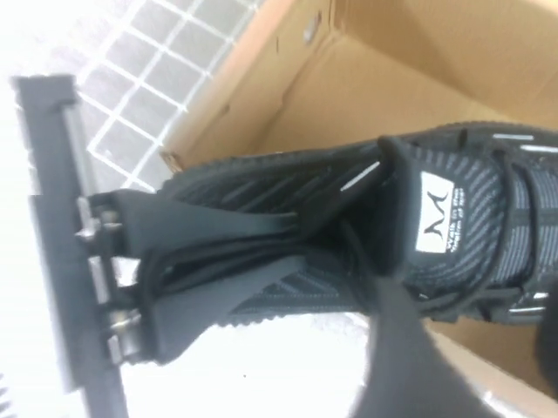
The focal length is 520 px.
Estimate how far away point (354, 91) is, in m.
0.45
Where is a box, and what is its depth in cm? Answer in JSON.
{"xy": [323, 73], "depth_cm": 45.9}
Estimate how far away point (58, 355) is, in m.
0.15
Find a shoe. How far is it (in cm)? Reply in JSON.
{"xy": [450, 206], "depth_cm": 17.9}
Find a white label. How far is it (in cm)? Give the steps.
Position in the image: (437, 189)
Opposite edges: (432, 253), (437, 176)
Span in pixels = √((437 − 432)² + (253 − 176)²) = 77 px
Real span ≈ 2.6 cm
Depth = focal length × real span ÷ span in pixels = 520 × 2.6 ÷ 77 = 17.6 cm
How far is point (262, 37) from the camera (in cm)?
35.4
